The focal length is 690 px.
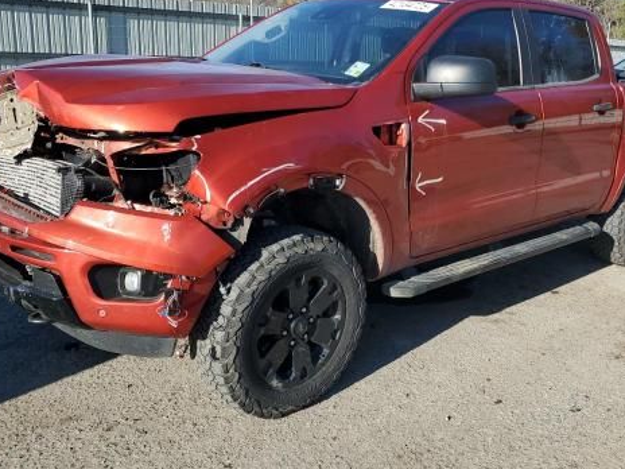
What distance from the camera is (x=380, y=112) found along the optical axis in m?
3.26

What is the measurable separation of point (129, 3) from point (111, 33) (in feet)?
2.75

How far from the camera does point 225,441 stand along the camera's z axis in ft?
9.98

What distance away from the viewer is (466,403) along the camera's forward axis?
3.40 metres

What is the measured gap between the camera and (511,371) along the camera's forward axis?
374 cm

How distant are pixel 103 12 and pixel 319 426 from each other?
14.7 metres

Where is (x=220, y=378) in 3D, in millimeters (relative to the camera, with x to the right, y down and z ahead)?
(-389, 607, 2972)

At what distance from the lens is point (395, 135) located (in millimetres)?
3325

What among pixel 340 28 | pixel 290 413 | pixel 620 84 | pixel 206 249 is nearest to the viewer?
pixel 206 249

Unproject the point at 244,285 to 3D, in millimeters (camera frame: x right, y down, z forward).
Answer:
(-280, 208, 2889)

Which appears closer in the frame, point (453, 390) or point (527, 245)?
point (453, 390)

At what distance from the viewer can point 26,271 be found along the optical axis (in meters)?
2.99

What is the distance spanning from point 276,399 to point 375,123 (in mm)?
1350

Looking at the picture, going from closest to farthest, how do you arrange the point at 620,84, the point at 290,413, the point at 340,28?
the point at 290,413 < the point at 340,28 < the point at 620,84

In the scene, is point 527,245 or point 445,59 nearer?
point 445,59

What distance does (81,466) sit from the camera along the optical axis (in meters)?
2.85

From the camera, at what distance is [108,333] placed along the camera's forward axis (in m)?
2.90

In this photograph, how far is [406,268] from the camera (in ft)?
12.4

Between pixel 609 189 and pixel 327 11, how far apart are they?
8.26ft

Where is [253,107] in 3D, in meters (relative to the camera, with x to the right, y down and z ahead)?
(-0.24, -0.53, 2.86)

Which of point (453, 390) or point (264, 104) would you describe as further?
point (453, 390)

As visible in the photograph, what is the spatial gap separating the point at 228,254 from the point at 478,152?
166cm

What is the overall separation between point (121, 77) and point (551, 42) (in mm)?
2893
